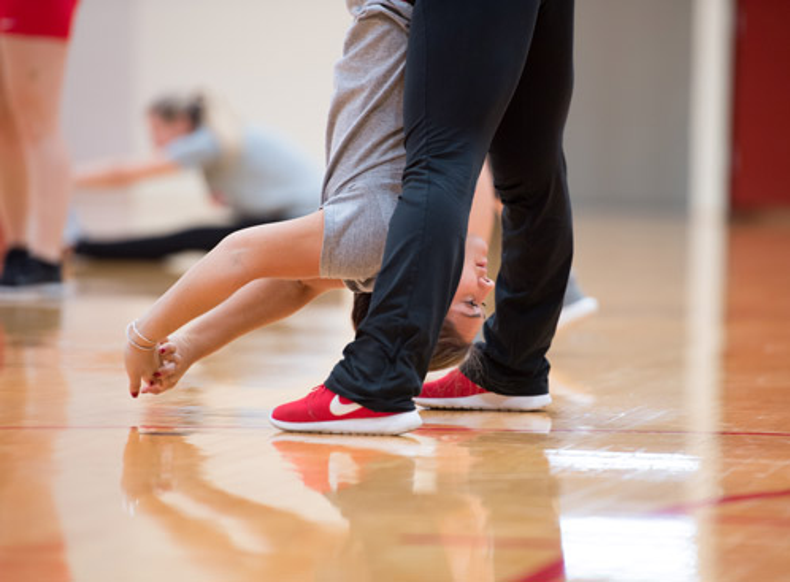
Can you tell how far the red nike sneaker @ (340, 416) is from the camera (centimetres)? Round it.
349 centimetres
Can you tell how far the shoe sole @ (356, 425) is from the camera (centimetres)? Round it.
349 centimetres
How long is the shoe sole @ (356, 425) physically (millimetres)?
257 millimetres
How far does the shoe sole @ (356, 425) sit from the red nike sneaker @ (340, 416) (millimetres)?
33 millimetres
